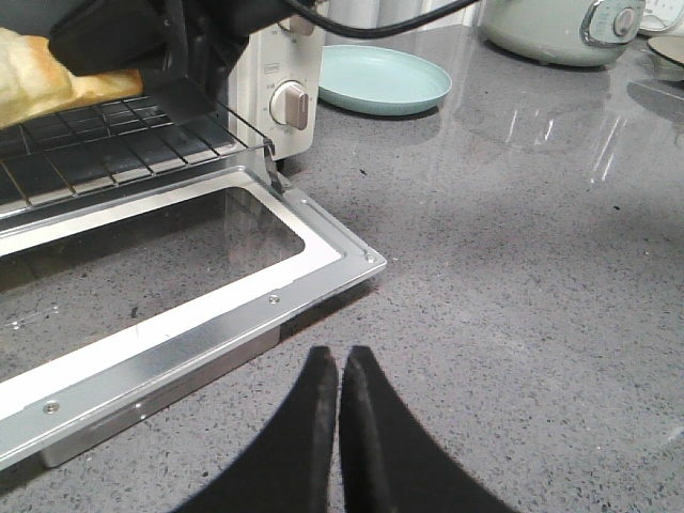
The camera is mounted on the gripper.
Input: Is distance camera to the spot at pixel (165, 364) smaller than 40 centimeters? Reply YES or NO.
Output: YES
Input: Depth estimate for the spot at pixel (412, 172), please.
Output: Roughly 51.5 centimeters
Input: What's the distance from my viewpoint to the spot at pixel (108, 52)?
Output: Roughly 25.6 centimeters
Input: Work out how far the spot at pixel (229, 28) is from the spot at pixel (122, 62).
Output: Roughly 6.3 centimeters
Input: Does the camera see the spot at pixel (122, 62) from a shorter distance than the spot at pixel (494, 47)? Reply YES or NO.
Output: YES
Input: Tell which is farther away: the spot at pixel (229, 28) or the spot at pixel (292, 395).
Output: The spot at pixel (229, 28)
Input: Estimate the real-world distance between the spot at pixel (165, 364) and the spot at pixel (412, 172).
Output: Roughly 32.2 centimeters
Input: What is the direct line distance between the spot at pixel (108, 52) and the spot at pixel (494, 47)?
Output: Roughly 75.5 centimeters
